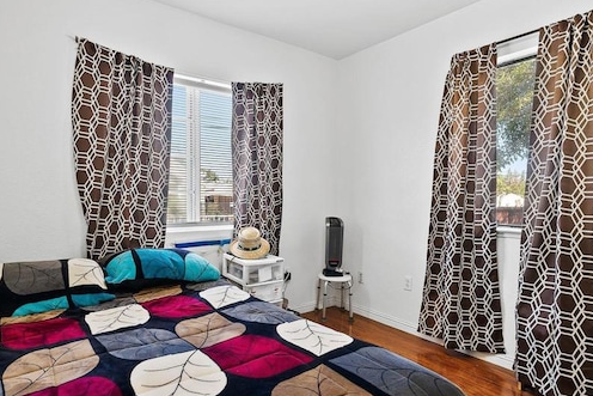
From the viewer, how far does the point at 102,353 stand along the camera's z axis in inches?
50.2

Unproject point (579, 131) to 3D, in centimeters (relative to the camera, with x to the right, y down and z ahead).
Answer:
(166, -39, 218)

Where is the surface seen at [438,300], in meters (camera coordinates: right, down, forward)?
(1.16, 0.85, 2.90)

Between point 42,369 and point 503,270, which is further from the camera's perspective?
point 503,270

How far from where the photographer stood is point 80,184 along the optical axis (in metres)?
2.31

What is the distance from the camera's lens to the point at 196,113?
3.01m

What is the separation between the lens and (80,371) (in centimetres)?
114

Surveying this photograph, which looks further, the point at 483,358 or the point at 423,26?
the point at 423,26

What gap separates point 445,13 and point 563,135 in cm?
140

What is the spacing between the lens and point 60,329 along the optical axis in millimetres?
1498

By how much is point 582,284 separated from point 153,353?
2.35 meters

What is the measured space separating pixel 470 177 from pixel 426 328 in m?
1.28

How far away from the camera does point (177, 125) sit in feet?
9.50

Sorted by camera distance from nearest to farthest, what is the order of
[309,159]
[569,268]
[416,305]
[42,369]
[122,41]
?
[42,369] < [569,268] < [122,41] < [416,305] < [309,159]

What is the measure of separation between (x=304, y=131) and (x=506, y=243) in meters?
2.04

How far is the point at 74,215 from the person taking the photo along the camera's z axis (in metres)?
2.32

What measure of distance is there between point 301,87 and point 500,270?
241cm

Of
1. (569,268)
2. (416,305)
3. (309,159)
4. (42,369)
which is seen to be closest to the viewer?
(42,369)

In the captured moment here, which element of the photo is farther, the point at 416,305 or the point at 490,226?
the point at 416,305

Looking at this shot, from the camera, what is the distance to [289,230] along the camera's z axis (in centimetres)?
353

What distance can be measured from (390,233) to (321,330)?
199 centimetres

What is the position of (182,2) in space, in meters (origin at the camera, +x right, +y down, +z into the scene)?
(-0.90, -1.52, 2.73)

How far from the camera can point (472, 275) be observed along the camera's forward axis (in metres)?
2.66
